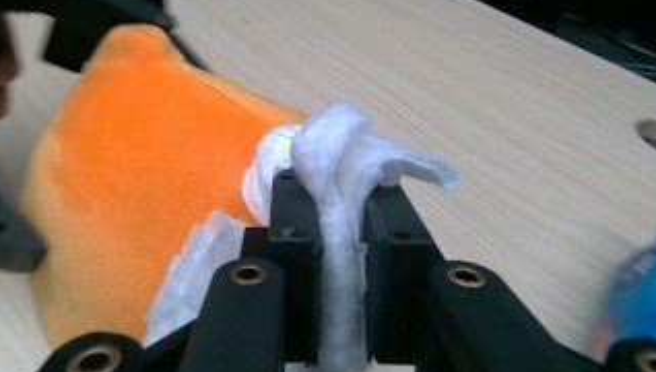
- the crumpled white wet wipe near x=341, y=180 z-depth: 0.092 meters.
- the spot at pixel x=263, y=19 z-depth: 0.417 meters.
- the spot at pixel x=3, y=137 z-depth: 0.266 meters.
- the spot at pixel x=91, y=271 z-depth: 0.103 meters.
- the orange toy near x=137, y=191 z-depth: 0.109 meters.
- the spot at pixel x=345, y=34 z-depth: 0.420 meters.
